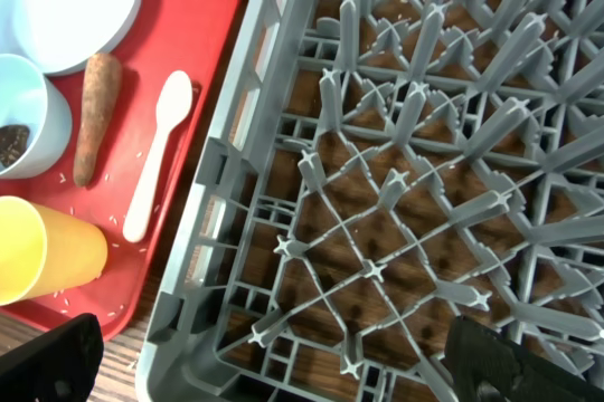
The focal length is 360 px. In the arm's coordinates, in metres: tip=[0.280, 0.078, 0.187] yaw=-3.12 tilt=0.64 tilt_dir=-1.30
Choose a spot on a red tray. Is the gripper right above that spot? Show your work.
Red tray: at (161, 67)
Going straight down, the gripper lands at: (316, 293)
Error right in the image ≈ -0.147 m
Error up in the image ≈ 0.207 m
Image right, in the arm's axes = (cos(yaw), sin(yaw)) = (cos(-3.12), sin(-3.12)) = (-1.000, -0.022)
Image up, in the arm's axes = (-sin(yaw), cos(yaw)) = (0.022, -1.000)
Move = error right · image right + error up · image up = -0.147 · (-1.000, -0.022) + 0.207 · (0.022, -1.000) = (0.152, -0.204) m
New position = tip + move = (0.280, 0.078) + (0.152, -0.204) = (0.432, -0.126) m
Length of the move = √(0.152² + (-0.204)²) = 0.254 m
Lined up (within 0.02 m)? 0.254 ≥ 0.02, so no
